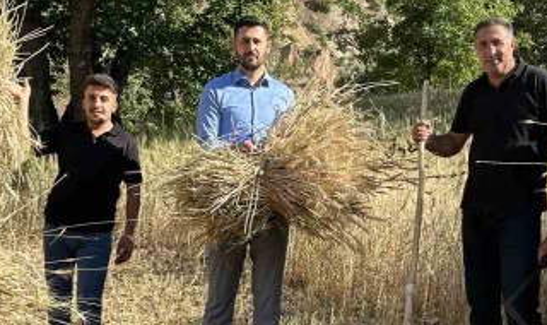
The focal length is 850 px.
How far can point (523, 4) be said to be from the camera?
857 inches

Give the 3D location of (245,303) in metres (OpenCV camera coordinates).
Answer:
(-0.19, 0.96, 5.74)

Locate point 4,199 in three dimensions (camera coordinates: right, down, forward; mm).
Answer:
(-1169, 162, 3734)

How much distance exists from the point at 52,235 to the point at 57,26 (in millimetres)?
6989

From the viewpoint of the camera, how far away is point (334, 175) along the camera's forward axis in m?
3.61

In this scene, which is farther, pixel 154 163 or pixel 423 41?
pixel 423 41

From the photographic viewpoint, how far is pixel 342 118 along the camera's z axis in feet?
12.2

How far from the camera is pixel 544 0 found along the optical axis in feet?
68.7

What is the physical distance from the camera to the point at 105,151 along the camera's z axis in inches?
156

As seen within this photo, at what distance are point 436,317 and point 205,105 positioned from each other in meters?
2.06

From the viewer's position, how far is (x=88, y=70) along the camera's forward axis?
9.53 meters

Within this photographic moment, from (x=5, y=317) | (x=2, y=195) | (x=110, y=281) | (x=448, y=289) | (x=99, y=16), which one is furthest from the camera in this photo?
(x=99, y=16)

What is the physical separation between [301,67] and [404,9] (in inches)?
657

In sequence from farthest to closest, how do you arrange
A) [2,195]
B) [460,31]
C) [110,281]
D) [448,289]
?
[460,31] → [110,281] → [448,289] → [2,195]

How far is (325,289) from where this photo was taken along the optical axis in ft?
18.6

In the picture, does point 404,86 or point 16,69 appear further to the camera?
point 404,86

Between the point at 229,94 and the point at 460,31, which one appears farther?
the point at 460,31

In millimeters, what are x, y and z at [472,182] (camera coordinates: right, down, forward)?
(884, 88, 3732)

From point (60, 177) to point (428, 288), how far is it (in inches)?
94.2

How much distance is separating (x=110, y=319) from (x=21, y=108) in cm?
202

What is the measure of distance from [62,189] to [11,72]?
571 millimetres

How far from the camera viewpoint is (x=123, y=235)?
13.0ft

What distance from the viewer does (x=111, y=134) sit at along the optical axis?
402cm
